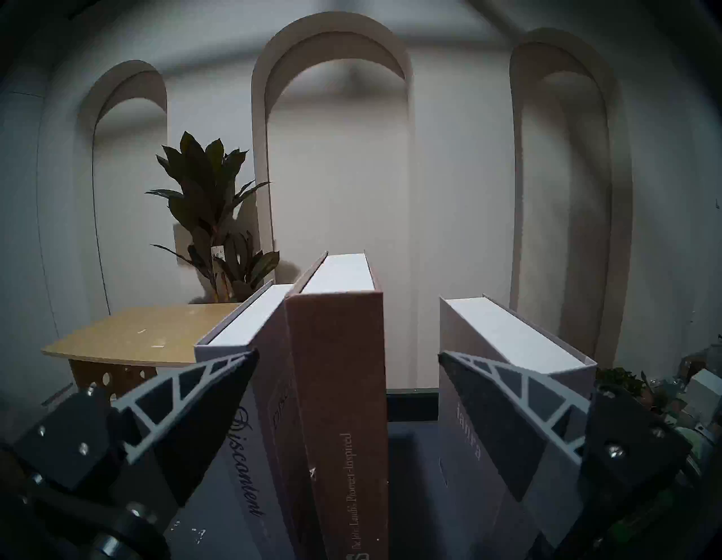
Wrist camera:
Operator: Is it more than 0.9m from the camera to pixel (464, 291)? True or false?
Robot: true
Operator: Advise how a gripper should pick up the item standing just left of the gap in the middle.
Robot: Grip its two sides and lift straight up.
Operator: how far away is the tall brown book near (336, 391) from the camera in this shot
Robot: 0.12m
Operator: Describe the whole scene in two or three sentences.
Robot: Three book-like objects stand upright on a dark surface between the two black jaws of a gripper, two close together on the left and one apart on the right. Behind them is a pale wall with three arched niches. A leafy plant and a light wooden table are on the left, and there is some clutter at the far right.
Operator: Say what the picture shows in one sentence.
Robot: A wide-angle view past a gripper's open jaws shows upright book-like objects in front of a pale wall with arched recesses.
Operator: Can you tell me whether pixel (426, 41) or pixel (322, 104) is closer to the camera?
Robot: pixel (426, 41)
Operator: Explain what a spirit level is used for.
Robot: A spirit level is used to check whether a surface is perfectly horizontal or vertical.
